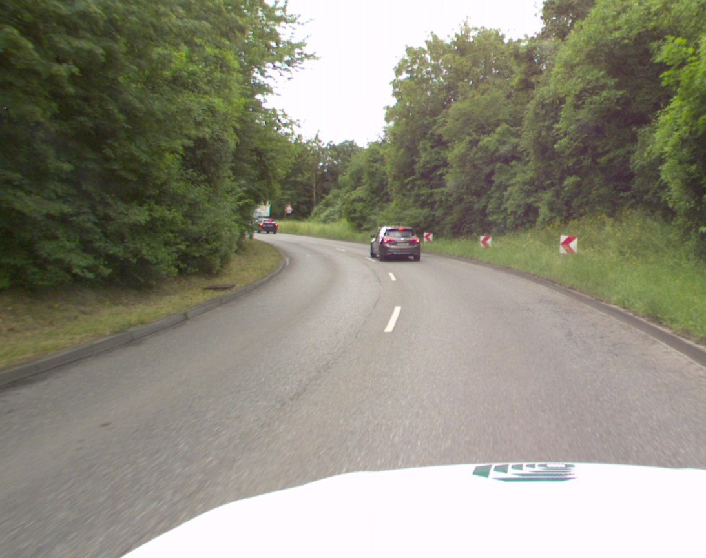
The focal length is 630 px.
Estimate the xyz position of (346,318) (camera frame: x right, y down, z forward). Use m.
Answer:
(0.00, 0.66, 11.21)

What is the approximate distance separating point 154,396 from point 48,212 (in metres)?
5.21

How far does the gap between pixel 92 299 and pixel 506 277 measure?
416 inches

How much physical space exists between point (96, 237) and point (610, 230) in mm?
12355

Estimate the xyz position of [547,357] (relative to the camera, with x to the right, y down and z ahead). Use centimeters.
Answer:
(230, 93, 714)

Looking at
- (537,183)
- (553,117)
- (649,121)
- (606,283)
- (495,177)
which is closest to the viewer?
(606,283)

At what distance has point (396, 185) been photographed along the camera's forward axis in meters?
47.6

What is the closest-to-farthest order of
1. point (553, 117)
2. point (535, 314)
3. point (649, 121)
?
point (535, 314)
point (649, 121)
point (553, 117)

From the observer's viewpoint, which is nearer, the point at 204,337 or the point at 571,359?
the point at 571,359

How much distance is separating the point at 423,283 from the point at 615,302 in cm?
752

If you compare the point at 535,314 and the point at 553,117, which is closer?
the point at 535,314

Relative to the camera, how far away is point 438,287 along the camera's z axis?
16.0 meters

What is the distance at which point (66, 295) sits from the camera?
40.9 ft

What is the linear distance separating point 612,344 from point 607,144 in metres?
16.4

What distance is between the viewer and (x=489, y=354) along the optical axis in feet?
24.6

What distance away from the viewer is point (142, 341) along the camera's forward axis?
32.6 feet

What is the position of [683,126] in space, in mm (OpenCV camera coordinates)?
(7233, -3283, 12304)

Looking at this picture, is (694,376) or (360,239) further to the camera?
(360,239)

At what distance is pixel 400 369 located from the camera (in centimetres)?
704

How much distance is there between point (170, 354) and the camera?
8.84 metres

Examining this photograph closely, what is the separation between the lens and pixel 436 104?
4283cm

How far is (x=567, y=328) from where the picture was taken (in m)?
9.04

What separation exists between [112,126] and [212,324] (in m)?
3.86
